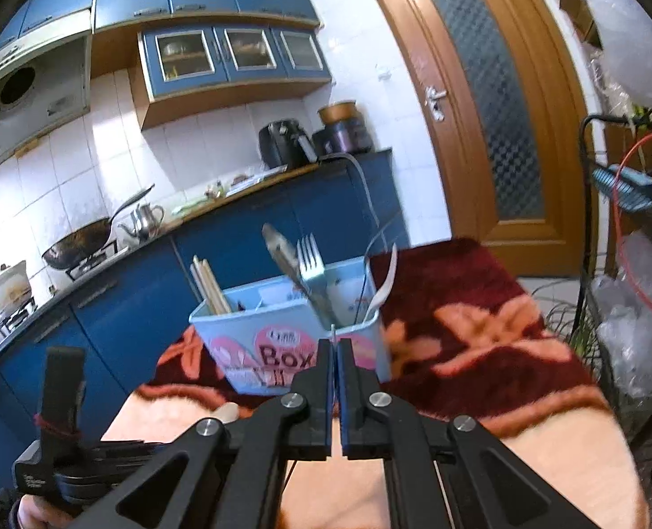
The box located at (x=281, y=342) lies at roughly 9.3 in from the camera.
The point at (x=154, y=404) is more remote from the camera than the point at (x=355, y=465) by 4.9 in.
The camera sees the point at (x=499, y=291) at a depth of 11.6 in.
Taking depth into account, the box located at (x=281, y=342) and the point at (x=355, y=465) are 4.9 in apart.
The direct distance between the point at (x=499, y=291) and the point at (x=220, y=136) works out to 57.1 in.
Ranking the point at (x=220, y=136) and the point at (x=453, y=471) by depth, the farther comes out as the point at (x=220, y=136).
